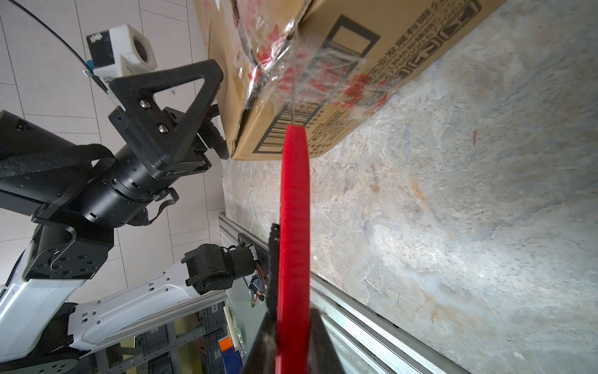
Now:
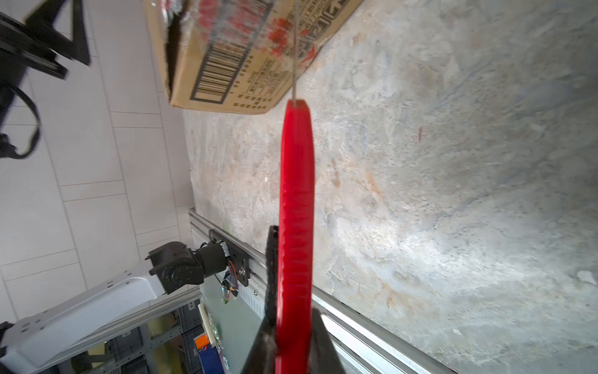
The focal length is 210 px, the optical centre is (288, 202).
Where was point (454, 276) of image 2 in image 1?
[515, 292]
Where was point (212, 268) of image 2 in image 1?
[240, 271]
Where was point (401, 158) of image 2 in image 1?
[451, 162]
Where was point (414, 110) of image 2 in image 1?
[467, 113]
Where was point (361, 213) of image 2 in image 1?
[403, 221]
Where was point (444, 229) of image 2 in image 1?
[503, 240]
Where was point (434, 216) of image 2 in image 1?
[491, 225]
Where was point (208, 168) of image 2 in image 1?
[241, 174]
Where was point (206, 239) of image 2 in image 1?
[235, 243]
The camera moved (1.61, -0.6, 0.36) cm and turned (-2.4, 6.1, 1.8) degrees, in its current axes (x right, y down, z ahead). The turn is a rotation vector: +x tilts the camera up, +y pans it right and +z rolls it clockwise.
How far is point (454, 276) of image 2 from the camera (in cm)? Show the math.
Match in image 1: (515, 292)
Lens distortion: small, but non-square pixels can throw off triangulation
Depth: about 16.0 cm
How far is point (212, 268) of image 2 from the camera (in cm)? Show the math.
Match in image 1: (240, 271)
Lens distortion: small
Corrected for the turn = (240, 271) rotated by (2.4, -6.1, -1.8) degrees = (219, 265)
Parallax in x = 219 - 212 = 7 px, too small to triangulate
Depth: about 45.9 cm
